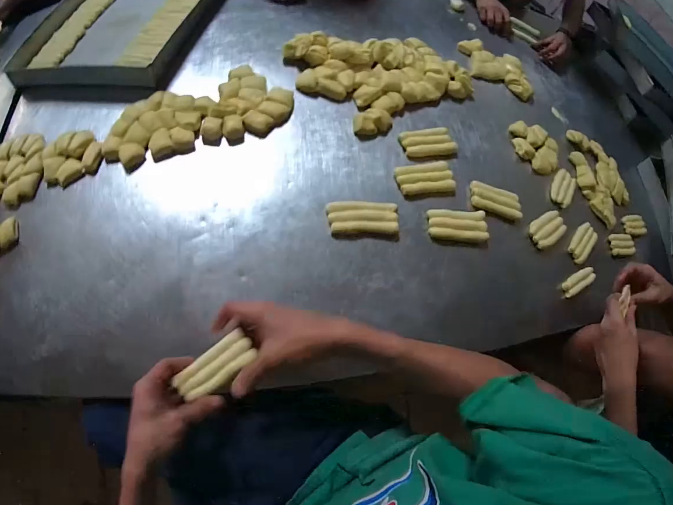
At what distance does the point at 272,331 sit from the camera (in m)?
0.342

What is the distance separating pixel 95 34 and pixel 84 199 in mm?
413

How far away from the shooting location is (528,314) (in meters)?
0.510

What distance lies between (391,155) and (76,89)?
0.583 m

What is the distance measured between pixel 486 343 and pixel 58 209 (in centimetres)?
67.1

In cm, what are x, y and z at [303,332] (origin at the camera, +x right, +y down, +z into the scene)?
(-3.2, 7.7, 33.8)

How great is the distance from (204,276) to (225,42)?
0.458 metres

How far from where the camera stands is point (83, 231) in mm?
418

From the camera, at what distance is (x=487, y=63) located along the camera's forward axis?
2.131 ft

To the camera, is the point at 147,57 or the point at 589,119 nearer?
the point at 147,57

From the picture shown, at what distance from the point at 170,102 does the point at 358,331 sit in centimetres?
44.8

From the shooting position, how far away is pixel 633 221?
2.009 ft

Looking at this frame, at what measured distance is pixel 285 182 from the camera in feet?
1.670

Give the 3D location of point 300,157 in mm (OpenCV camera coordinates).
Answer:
(-54, -144, 528)

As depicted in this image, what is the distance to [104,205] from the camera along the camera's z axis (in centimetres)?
43.7

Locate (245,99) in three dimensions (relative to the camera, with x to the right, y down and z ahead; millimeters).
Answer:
(-142, -242, 517)

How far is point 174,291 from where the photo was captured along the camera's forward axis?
1.390 feet

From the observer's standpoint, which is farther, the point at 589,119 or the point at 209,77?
the point at 589,119

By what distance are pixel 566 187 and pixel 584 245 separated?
11.8 cm

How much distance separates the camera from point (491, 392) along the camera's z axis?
290 millimetres
